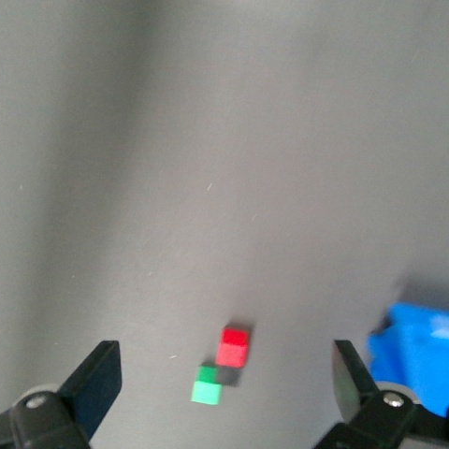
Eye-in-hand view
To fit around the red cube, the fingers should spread 0.040 metres.
